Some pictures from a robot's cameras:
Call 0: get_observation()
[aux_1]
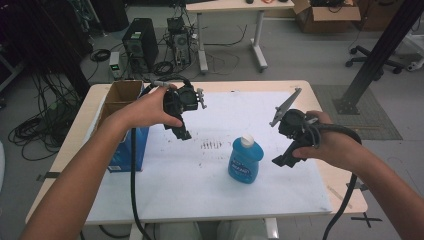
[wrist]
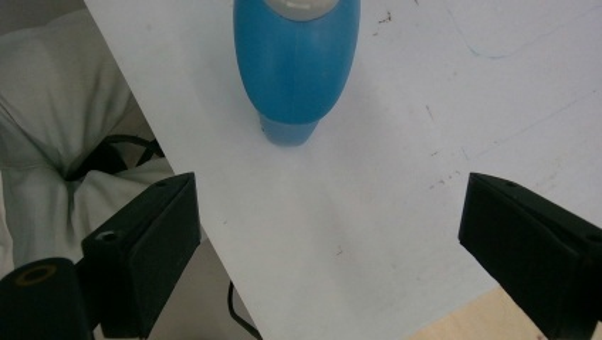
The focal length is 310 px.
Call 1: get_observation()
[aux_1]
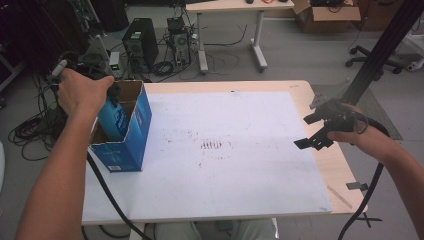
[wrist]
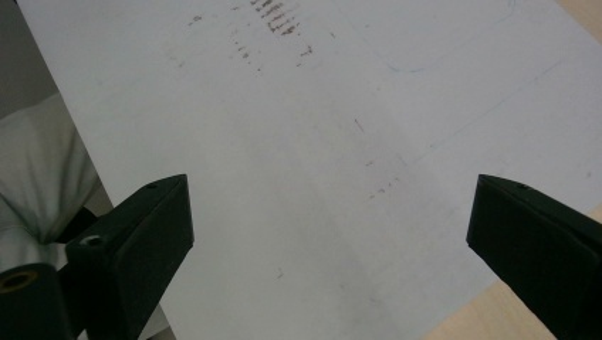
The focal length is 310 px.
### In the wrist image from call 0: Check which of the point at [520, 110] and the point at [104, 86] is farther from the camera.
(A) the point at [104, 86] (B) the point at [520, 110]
A

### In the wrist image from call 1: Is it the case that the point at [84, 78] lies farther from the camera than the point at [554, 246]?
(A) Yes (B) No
A

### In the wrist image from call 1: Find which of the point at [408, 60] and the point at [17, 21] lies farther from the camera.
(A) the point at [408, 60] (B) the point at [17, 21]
B

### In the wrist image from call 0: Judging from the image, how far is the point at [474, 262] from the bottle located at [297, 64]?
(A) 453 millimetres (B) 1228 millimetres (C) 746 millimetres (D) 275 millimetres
D

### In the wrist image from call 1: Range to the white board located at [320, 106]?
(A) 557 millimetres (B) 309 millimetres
B

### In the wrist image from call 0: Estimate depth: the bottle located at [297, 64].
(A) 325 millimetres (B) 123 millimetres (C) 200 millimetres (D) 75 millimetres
B

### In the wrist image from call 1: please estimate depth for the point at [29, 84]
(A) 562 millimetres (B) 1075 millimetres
B

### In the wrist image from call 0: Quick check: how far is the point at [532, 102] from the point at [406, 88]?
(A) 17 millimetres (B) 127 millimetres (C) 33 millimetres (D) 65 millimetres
B

